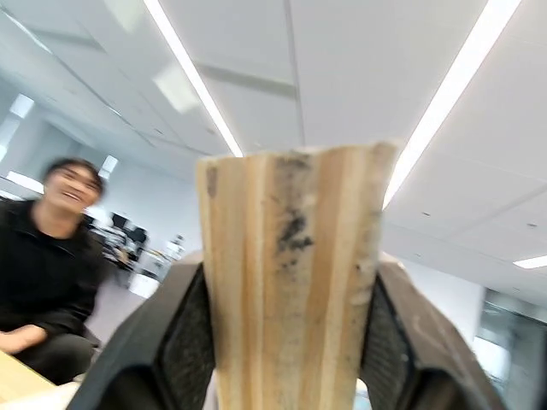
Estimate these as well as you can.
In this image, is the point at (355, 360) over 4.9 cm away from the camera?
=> yes
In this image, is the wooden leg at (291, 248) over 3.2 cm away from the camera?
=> yes
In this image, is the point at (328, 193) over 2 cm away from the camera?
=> yes
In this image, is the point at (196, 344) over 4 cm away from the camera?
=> yes
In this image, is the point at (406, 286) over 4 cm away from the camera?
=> yes
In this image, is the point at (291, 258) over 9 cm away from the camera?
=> no
